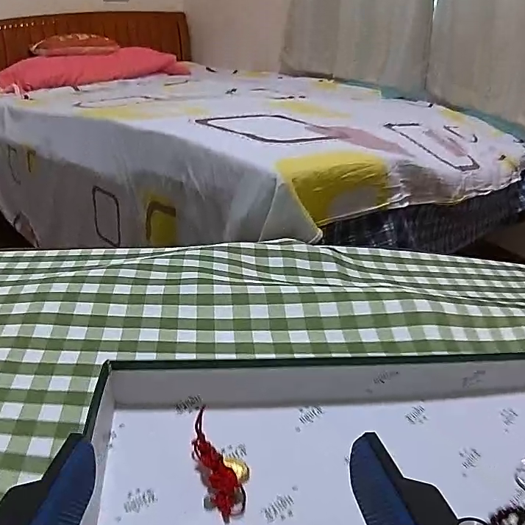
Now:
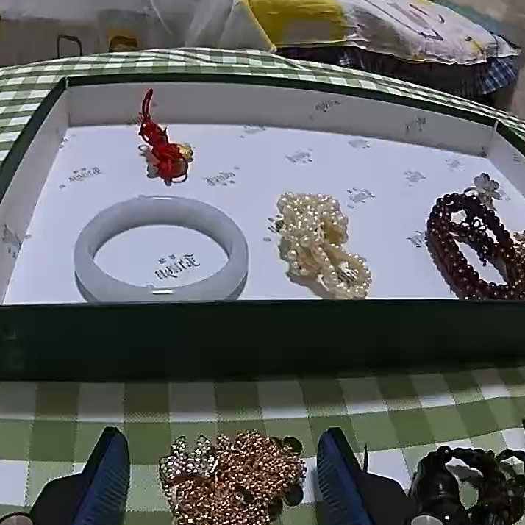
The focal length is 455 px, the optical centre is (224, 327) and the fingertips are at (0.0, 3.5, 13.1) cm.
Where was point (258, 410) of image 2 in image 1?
out of view
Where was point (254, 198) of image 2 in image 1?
out of view
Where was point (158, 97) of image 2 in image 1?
[208, 394]
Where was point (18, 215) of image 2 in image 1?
out of view
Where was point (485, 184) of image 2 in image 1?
out of view
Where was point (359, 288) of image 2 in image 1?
out of view
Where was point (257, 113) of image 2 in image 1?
[313, 394]
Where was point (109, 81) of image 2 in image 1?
[152, 367]
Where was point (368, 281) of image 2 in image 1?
out of view
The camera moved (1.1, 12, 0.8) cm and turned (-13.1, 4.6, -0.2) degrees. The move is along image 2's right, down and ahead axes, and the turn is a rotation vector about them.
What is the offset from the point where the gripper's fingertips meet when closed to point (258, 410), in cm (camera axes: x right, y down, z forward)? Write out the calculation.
In image 1: out of view, so can't triangulate
Depth by eye ≈ 14.1 cm
Right of the camera = (x − centre x) × depth ÷ focal length = (258 − 224) × 14.1 ÷ 455 = 1.1 cm
Down from the camera = (y − centre y) × depth ÷ focal length = (410 − 327) × 14.1 ÷ 455 = 2.6 cm
Offset = (right, down, depth) − fingertips = (1.1, 2.6, 14.1) − (0.0, 3.5, 13.1) = (1.1, -0.9, 1.0) cm
Is that point where the fingertips would close? maybe
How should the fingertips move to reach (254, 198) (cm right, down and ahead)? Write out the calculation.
In image 1: out of view, so can't triangulate
Depth by eye ≈ 22.0 cm
Right of the camera ≈ 1.5 cm
Down from the camera ≈ -6.4 cm
Offset = (right, down, depth) − fingertips = (1.5, -6.4, 22.0) − (0.0, 3.5, 13.1) = (1.5, -9.9, 8.9) cm
Is that point where the fingertips would close? no
